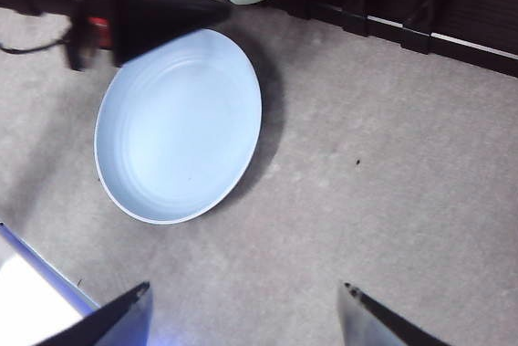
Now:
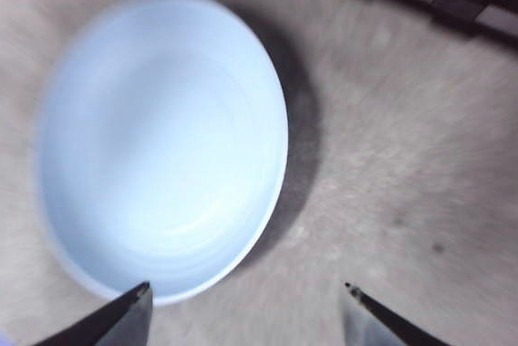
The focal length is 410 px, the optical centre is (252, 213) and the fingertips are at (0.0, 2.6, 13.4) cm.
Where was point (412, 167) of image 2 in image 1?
[340, 116]
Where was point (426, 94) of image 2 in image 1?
[346, 71]
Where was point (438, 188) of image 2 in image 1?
[355, 126]
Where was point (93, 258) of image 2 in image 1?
[141, 207]
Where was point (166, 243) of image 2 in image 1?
[186, 190]
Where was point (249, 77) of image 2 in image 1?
[237, 73]
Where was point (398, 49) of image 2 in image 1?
[326, 47]
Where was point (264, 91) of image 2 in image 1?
[246, 81]
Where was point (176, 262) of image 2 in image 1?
[194, 200]
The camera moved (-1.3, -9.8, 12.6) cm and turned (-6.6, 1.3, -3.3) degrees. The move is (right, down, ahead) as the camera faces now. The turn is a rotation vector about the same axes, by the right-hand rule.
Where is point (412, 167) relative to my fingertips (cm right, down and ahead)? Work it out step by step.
Same point in image 1: (340, 116)
Lens distortion: small
Corrected for the turn = (340, 116) rotated by (6.6, -1.3, 3.3) degrees = (340, 70)
Parallax in y = 70 − 167 = -97 px
Pixels from centre = 70 − 213 = -143 px
Depth = (focal length × move down − pixels from centre × move ahead) ÷ parallax = (410 × (-9.8) − (-143) × 12.6) ÷ (-97) = (-4018 − (-1801.8)) ÷ (-97) = -2216.2 ÷ (-97) = 22.8 cm
Right of the camera = (x − centre x) × depth ÷ focal length = (412 − 252) × 22.8 ÷ 410 = 8.9 cm
Down from the camera = (y − centre y) × depth ÷ focal length = (167 − 213) × 22.8 ÷ 410 = -2.6 cm
From the fingertips = (right, down, depth) − fingertips = (8.9, -2.6, 22.8) − (0.0, 2.6, 13.4) = (8.9, -5.2, 9.4) cm
Between the fingers? no
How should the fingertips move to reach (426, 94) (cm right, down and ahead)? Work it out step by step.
Same point in image 1: (346, 71)
Lens distortion: small
Corrected for the turn = (346, 71) rotated by (6.6, -1.3, 3.3) degrees = (350, 22)
Parallax in x = 350 − 426 = -76 px
Pixels from centre = 350 − 252 = 98 px
Depth = (focal length × move right − pixels from centre × move ahead) ÷ parallax = (410 × (-1.3) − 98 × 12.6) ÷ (-76) = (-533 − 1234.8) ÷ (-76) = -1767.8 ÷ (-76) = 23.3 cm
Right of the camera ≈ 9.7 cm
Down from the camera ≈ -6.7 cm
From the fingertips = (right, down, depth) − fingertips = (9.7, -6.7, 23.3) − (0.0, 2.6, 13.4) = (9.7, -9.3, 9.9) cm
Between the fingers? no
